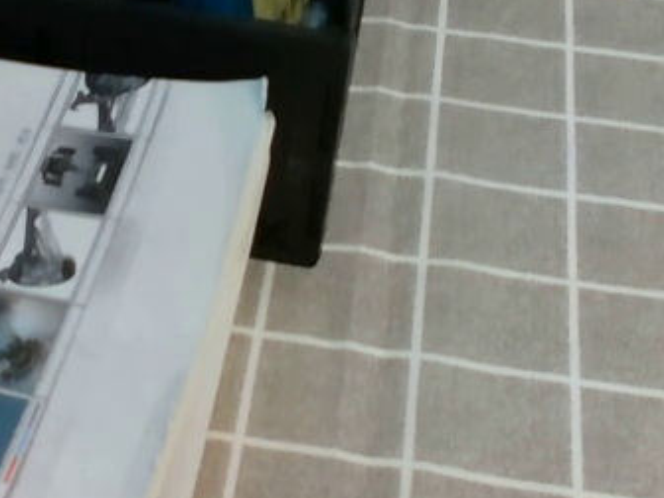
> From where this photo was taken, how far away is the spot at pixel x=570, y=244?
41.1 cm
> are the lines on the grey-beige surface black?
no, they're white
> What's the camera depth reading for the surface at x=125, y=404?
25.9 cm
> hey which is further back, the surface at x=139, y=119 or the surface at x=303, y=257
The surface at x=303, y=257
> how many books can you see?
there's just one book in view.
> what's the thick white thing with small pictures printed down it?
a book or catalogue
